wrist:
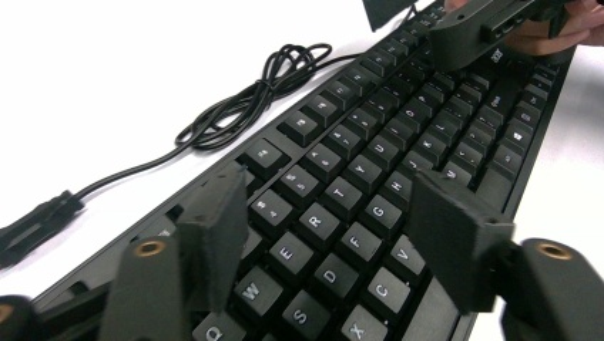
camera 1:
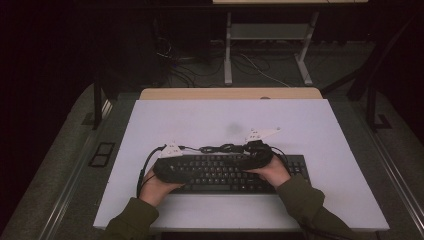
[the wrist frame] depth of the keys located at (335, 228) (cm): 13.2
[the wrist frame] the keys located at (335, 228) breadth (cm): 1.6
